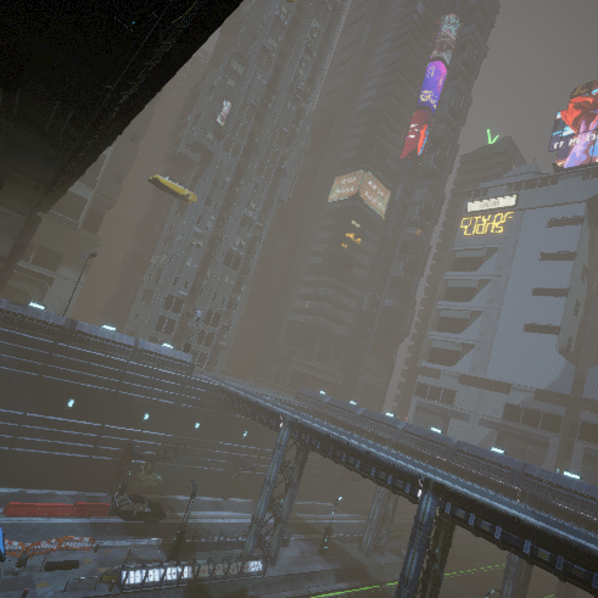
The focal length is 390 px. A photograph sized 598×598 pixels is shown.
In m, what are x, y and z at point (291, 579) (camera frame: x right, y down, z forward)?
(-0.54, 22.68, 30.27)

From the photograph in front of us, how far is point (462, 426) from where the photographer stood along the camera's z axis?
60378 millimetres

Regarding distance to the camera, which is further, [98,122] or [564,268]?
[564,268]

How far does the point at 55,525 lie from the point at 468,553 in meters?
48.2

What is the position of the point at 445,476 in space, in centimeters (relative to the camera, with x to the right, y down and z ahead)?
(886, 1078, 2255)

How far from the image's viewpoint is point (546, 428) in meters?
51.9

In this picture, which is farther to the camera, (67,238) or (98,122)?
(67,238)

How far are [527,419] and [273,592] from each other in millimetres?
43657

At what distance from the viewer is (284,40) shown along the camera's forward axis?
64.8m

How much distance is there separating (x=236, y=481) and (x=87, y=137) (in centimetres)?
4076

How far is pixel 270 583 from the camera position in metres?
28.9

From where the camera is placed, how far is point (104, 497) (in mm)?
34551

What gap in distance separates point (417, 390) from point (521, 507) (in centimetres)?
5056

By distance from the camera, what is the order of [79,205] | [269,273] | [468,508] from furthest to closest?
1. [269,273]
2. [79,205]
3. [468,508]

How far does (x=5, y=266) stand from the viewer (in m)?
36.1

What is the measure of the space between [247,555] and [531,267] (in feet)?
192

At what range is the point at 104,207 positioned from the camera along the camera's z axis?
53.6 metres

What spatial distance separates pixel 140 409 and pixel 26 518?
1168cm

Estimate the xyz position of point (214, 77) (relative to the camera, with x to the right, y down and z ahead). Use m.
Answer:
(-13.02, -34.64, 64.17)

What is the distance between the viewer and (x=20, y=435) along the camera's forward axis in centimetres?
3176

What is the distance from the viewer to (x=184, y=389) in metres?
39.8

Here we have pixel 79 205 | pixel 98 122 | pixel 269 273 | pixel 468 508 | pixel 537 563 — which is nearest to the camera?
pixel 98 122

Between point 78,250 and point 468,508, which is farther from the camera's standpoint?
point 78,250
